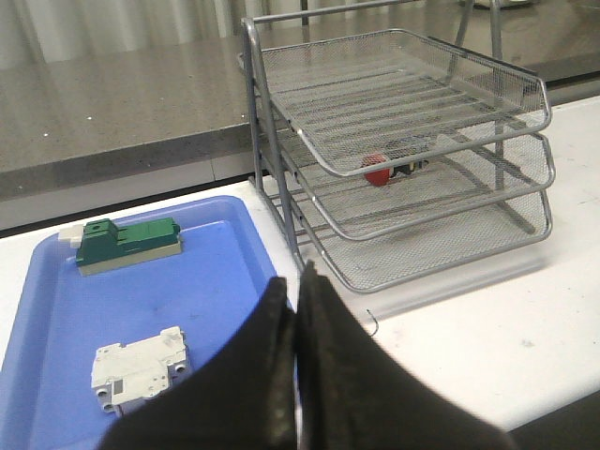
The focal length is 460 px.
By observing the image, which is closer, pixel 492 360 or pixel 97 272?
pixel 492 360

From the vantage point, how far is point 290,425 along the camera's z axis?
0.064 metres

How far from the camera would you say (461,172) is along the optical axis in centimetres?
65.5

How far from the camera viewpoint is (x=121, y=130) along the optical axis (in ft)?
2.273

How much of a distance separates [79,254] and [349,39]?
474 millimetres

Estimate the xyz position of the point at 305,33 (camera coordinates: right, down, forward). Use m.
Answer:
(0.011, -0.419, 1.131)

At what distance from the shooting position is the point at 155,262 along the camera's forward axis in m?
0.564

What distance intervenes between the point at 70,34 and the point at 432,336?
1.068m

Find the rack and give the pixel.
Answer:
(525, 141)

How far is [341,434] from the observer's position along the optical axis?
63 millimetres

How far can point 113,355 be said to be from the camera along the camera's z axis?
39.9cm

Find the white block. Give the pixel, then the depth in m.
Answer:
(139, 368), 0.386 m

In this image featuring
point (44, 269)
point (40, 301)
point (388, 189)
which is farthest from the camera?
point (388, 189)

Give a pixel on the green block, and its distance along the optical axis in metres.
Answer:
(127, 244), 0.550 metres

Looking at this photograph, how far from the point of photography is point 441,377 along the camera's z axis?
39.9cm

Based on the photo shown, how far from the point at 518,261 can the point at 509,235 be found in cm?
3.0

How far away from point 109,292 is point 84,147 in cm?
23.3

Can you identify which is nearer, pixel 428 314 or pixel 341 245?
pixel 428 314

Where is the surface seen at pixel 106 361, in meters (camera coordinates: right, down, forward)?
(-0.165, 0.134, 0.394)

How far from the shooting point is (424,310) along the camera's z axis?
1.531ft
